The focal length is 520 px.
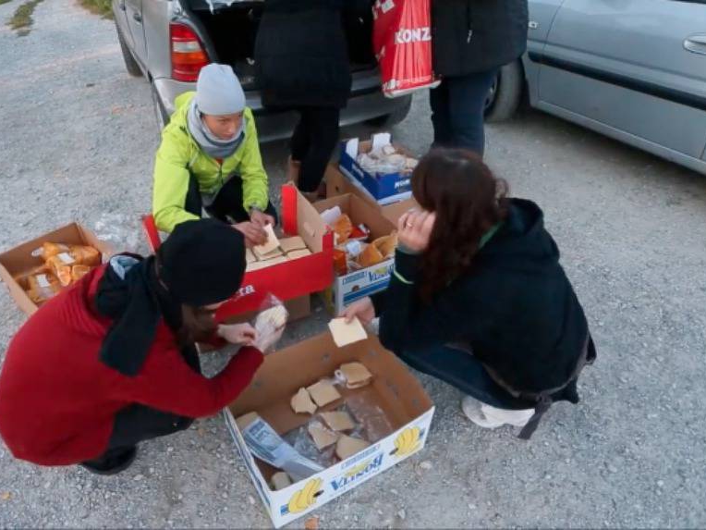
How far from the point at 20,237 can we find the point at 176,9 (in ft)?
5.52

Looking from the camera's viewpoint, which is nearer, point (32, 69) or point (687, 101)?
point (687, 101)

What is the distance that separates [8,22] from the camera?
405 inches

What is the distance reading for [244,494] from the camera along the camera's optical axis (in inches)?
72.8

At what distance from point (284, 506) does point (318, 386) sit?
60 centimetres

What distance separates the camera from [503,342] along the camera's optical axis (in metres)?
1.64

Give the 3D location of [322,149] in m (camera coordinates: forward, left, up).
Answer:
(3.00, 0.18, 0.66)

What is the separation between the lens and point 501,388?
188 centimetres

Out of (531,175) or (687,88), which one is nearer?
(687,88)

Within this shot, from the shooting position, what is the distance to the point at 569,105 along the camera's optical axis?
12.4 ft

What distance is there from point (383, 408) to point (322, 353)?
34cm

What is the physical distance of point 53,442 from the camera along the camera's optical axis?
1519 millimetres

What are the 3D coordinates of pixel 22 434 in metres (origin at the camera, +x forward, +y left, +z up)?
(1.47, 0.98, -0.50)

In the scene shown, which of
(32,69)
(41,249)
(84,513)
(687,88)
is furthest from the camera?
(32,69)

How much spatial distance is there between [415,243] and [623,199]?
96.5 inches

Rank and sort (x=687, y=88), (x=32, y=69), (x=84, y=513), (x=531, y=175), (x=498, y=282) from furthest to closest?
(x=32, y=69)
(x=531, y=175)
(x=687, y=88)
(x=84, y=513)
(x=498, y=282)

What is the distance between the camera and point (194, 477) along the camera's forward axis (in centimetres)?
189

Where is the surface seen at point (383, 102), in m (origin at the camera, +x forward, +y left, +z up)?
(3.51, -0.19, 1.08)

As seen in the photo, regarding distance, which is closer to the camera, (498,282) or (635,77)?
(498,282)

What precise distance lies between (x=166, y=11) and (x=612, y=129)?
9.33 ft

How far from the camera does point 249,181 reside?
2559mm

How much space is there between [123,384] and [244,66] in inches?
107

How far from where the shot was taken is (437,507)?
1.84m
